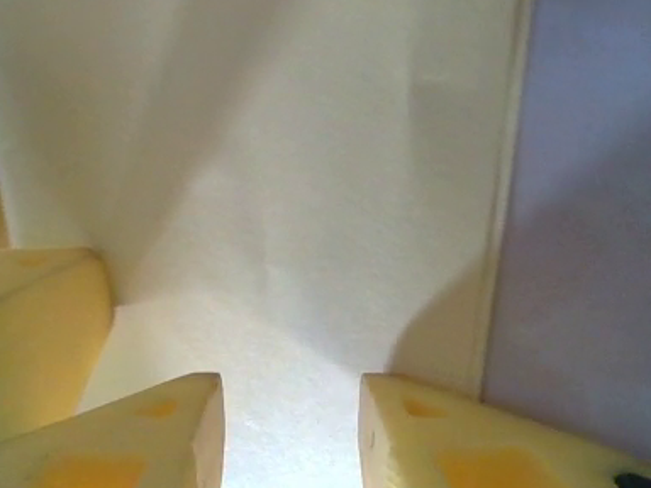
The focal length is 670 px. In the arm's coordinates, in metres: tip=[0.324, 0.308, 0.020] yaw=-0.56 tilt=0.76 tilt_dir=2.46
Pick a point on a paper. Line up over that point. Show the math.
Paper: pixel (255, 46)
Going straight down, the gripper lands at: (333, 375)
Gap right in the picture ≈ -0.014 m
Gap up in the picture ≈ 0.048 m
Picture right, in the arm's axes = (cos(yaw), sin(yaw)) = (cos(-0.56), sin(-0.56)) = (0.847, -0.531)
Picture up, in the arm's axes = (-sin(yaw), cos(yaw)) = (0.531, 0.847)
Move = gap right * picture right + gap up * picture up = -0.014 * (0.847, -0.531) + 0.048 * (0.531, 0.847) = (0.014, 0.048) m
New position = tip + move = (0.324, 0.308) + (0.014, 0.048) = (0.338, 0.356) m
Distance to move = sqrt(0.014^2 + 0.048^2) = 0.050 m
Lined up before moving (within 0.02 m)? 0.050 >= 0.02, so no
